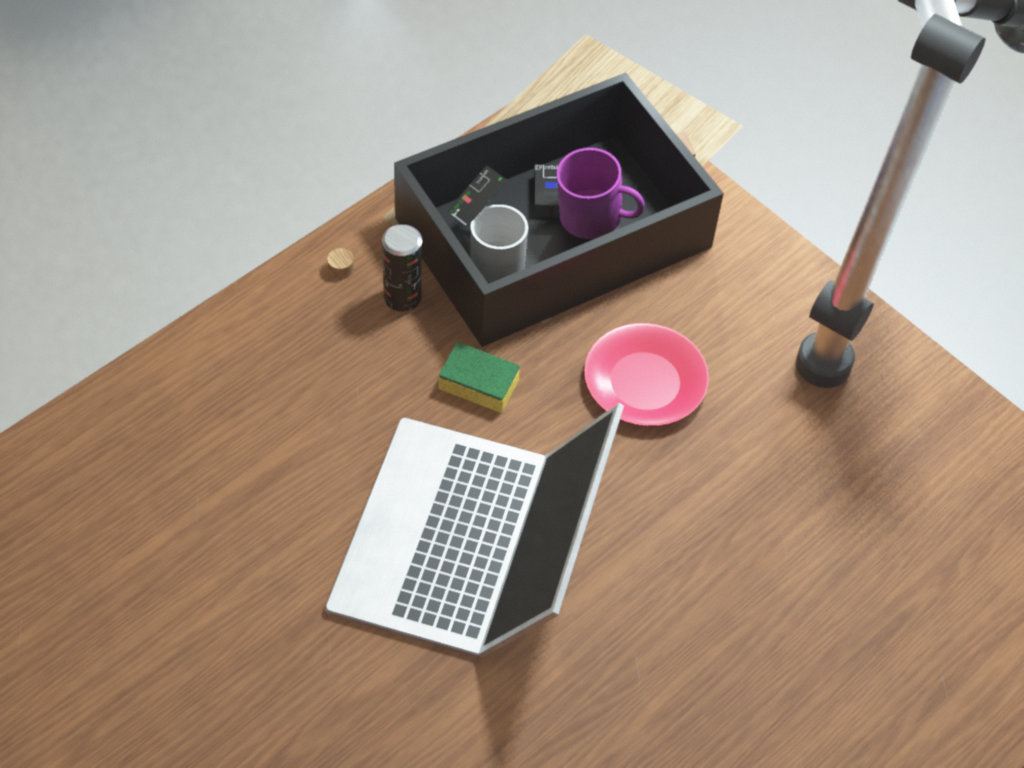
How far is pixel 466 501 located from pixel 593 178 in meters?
0.54

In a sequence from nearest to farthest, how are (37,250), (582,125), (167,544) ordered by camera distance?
(167,544) → (582,125) → (37,250)

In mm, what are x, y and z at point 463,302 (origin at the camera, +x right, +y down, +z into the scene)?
(-67, -112, 2416)

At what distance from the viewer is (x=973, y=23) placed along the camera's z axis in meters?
3.72

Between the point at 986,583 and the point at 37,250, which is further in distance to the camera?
the point at 37,250

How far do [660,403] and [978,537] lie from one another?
450mm

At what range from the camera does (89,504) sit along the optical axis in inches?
88.84

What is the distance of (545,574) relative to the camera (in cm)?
208.4

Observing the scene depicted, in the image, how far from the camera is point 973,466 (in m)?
2.35

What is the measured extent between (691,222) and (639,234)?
3.61 inches

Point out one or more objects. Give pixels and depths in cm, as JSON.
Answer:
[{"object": "plate", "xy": [647, 373], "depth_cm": 240.4}, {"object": "card", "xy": [477, 196], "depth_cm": 245.5}]

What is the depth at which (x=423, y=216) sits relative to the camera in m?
2.42

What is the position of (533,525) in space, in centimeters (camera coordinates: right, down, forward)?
(2.7, 17.8, 221.0)

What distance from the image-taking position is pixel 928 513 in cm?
230.2

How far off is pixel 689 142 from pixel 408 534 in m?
0.78

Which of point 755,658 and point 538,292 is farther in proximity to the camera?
point 538,292

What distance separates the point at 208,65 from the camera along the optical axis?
3.56 metres

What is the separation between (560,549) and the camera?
2083 millimetres
